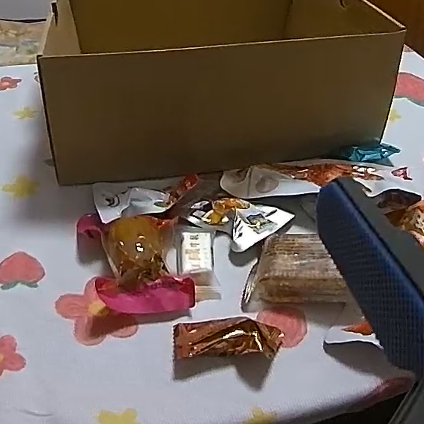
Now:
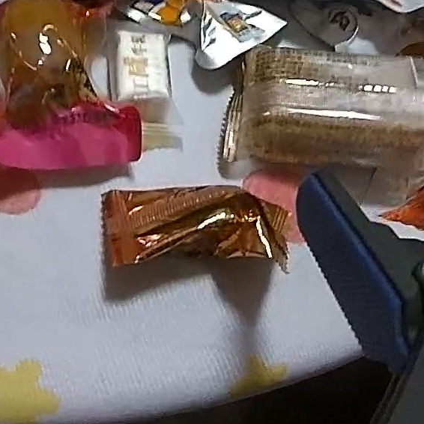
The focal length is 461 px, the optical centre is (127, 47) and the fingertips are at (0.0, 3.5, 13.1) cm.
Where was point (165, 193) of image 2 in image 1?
[208, 322]
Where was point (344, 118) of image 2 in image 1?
[314, 274]
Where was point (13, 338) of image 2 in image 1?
[122, 398]
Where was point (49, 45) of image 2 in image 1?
[142, 247]
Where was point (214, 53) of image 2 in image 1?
[241, 242]
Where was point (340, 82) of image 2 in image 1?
[315, 253]
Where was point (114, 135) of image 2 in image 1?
[179, 294]
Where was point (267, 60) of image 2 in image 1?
[274, 243]
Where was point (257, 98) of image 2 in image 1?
[264, 266]
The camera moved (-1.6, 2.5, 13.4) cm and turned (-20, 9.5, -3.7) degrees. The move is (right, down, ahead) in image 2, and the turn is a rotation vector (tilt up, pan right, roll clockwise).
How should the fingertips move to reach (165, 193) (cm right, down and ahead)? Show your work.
Same point in image 1: (208, 322)
Lens distortion: too large to triangulate
Estimated depth ~ 14.7 cm
Right of the camera ~ 1.3 cm
Down from the camera ~ 4.8 cm
Offset = (right, down, depth) - fingertips = (1.3, 4.8, 14.7) - (0.0, 3.5, 13.1) = (1.3, 1.3, 1.6) cm
Would closing now pinch that exact spot? maybe
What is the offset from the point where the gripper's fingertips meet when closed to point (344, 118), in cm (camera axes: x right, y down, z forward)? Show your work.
Same point in image 1: (314, 274)
Lens distortion: too large to triangulate
Estimated depth ~ 15.9 cm
Right of the camera ~ 8.2 cm
Down from the camera ~ 2.7 cm
Offset = (right, down, depth) - fingertips = (8.2, 2.7, 15.9) - (0.0, 3.5, 13.1) = (8.2, -0.8, 2.8) cm
Would closing now pinch that exact spot? no
